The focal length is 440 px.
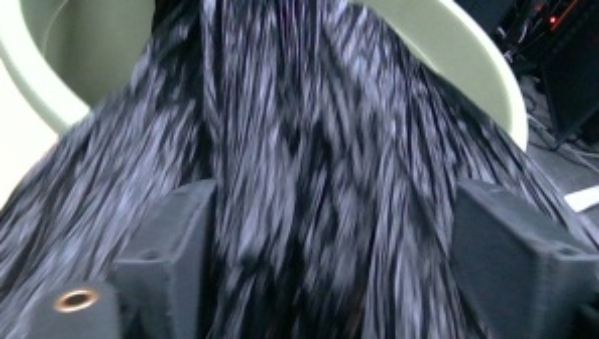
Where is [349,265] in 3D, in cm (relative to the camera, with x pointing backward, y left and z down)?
(-10.9, -1.3, 2.4)

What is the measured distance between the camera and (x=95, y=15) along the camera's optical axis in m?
0.203

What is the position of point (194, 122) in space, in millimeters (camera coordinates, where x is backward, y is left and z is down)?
(-140, 33, -15)

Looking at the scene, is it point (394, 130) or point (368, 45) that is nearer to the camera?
point (394, 130)

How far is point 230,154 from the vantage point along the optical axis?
12.6 cm

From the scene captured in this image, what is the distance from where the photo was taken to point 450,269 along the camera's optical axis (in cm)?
10.4

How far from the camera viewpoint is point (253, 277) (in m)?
0.096

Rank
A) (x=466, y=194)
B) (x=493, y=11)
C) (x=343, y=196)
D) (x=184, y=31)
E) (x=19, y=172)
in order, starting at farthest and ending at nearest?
(x=493, y=11), (x=19, y=172), (x=184, y=31), (x=343, y=196), (x=466, y=194)

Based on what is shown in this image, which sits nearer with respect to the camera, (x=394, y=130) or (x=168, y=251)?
(x=168, y=251)

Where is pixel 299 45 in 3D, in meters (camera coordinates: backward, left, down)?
(-0.174, 0.000, -0.049)

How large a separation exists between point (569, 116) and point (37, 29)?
6.249 ft

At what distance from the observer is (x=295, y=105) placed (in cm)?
15.3

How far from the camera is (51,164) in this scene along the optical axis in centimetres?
12.1

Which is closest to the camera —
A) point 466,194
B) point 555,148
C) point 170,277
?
point 170,277

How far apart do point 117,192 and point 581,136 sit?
2.164 meters

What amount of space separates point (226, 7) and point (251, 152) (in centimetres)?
7.5

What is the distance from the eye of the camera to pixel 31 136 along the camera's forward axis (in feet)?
1.117

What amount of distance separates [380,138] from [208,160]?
57mm

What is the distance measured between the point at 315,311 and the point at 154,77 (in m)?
0.109

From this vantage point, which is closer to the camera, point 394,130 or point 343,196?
point 343,196

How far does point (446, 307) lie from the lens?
0.098 meters

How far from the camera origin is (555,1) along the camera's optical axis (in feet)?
5.827
